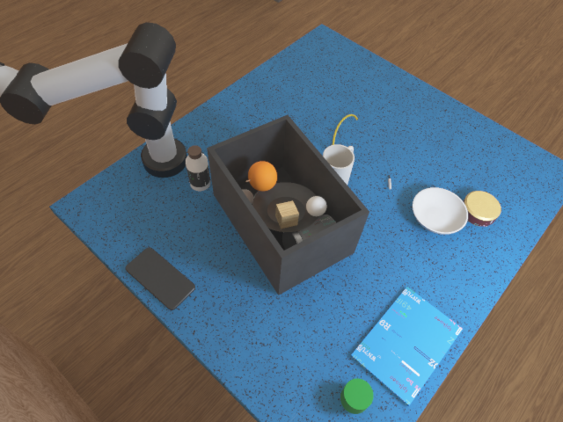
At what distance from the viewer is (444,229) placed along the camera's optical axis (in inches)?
41.52

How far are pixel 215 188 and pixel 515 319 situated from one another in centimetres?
119.6

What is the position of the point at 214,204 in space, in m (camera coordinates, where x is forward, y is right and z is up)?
(1.072, -0.160, 0.016)

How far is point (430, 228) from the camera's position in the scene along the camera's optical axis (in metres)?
1.053

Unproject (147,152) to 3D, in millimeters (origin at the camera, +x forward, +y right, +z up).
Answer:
(1106, -329, 143)

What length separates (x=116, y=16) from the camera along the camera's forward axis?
2.446 meters

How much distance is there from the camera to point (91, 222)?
3.381 feet

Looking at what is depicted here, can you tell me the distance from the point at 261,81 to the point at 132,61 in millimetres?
544

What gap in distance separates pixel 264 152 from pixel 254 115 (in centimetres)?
22.9

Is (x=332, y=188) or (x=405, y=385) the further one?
(x=332, y=188)

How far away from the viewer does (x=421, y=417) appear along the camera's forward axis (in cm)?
139.7

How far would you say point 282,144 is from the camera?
3.498 ft

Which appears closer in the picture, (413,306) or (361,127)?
(413,306)

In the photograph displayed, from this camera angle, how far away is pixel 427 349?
893mm

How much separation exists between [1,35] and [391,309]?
242.8 cm

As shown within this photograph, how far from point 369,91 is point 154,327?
40.34 inches

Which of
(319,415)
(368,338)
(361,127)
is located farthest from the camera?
(361,127)

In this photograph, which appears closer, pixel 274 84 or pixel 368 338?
pixel 368 338

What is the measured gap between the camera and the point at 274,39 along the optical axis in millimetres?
2393

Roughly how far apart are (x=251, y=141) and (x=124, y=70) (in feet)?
0.954

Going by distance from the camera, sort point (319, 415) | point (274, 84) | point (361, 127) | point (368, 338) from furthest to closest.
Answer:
1. point (274, 84)
2. point (361, 127)
3. point (368, 338)
4. point (319, 415)

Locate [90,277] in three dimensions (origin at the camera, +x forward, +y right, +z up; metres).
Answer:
(1.606, -0.681, -0.236)

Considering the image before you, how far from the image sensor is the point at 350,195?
35.16 inches
